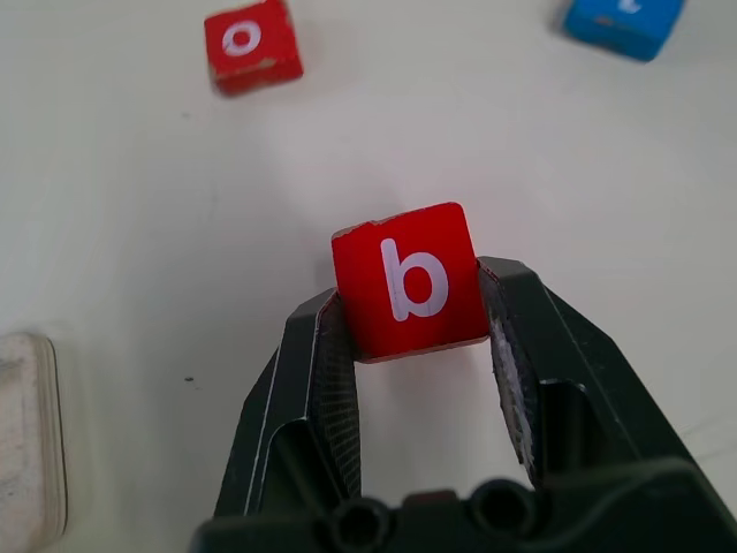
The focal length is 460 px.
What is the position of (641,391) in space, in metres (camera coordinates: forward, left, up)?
(0.062, -0.038, -0.016)

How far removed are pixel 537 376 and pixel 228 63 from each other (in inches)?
5.43

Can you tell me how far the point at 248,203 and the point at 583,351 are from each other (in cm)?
11.0

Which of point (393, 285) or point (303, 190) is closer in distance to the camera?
point (393, 285)

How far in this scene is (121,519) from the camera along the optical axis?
4.77 inches

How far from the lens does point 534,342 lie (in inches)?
2.69

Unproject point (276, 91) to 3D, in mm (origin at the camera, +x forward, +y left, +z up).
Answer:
(155, 29, 63)

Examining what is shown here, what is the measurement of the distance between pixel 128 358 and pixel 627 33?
0.593 ft

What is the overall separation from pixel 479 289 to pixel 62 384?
4.81 inches

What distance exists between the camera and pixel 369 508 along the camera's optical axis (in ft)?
0.198

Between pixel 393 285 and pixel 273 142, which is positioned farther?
pixel 273 142

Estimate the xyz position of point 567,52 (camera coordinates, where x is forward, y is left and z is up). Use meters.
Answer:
(0.149, -0.068, 0.074)

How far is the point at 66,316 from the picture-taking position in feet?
0.458

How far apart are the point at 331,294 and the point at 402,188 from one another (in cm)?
5.3

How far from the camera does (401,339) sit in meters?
0.099

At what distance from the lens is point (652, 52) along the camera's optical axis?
5.49 inches

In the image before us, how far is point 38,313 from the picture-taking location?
0.140 metres

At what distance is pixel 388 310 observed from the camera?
0.329 ft

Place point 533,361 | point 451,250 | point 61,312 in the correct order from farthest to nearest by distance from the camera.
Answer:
point 61,312
point 451,250
point 533,361

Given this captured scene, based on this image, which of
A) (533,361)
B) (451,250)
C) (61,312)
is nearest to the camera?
(533,361)

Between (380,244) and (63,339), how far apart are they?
0.104 meters

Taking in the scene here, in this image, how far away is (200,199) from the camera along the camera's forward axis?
14.7cm

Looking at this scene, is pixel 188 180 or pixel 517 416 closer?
pixel 517 416
